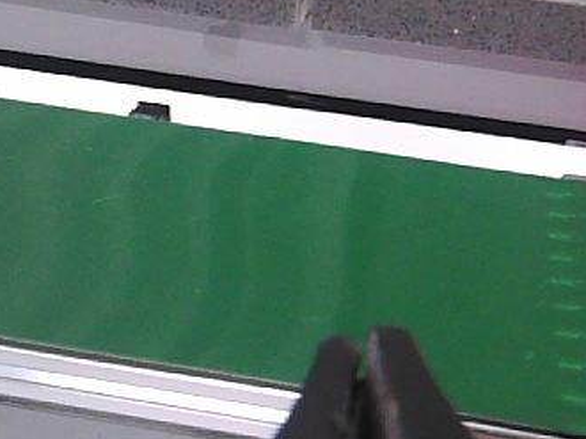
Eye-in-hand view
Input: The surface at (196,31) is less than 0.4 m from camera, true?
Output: No.
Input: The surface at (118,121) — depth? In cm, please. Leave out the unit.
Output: 39.6
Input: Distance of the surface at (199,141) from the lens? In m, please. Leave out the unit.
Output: 0.384
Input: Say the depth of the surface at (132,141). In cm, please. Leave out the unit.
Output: 38.1
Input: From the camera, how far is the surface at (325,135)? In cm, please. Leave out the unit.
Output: 54.6
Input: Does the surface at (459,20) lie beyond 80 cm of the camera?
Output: No.
